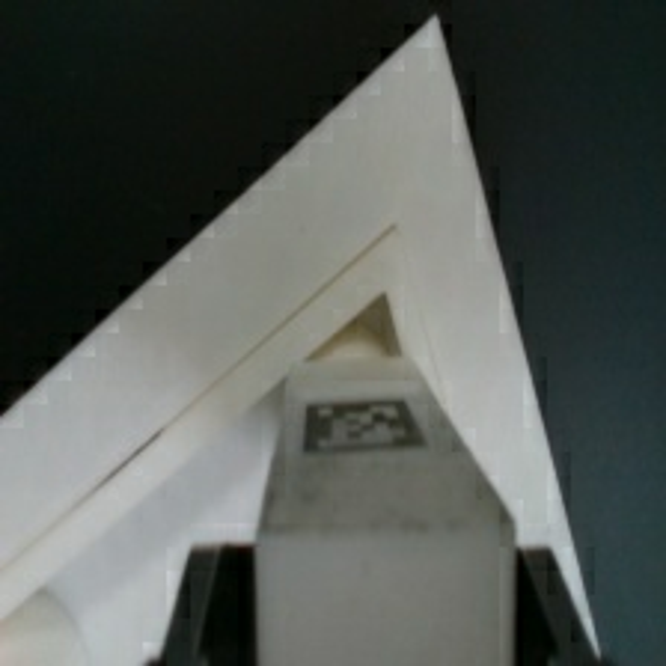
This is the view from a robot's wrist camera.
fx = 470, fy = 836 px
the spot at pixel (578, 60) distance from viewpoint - 13.6 cm
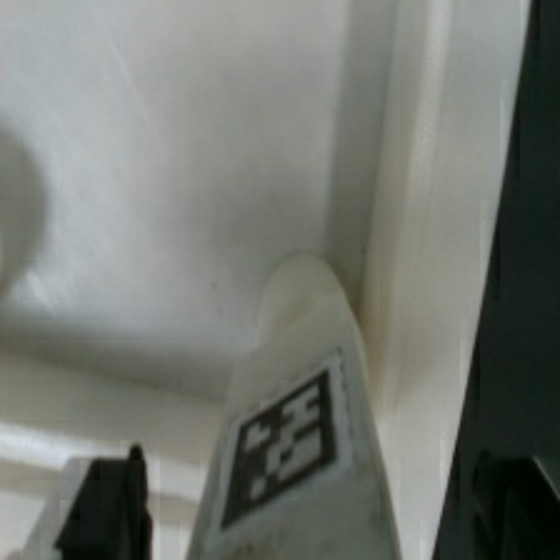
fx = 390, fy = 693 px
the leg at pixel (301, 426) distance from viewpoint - 7.4 cm
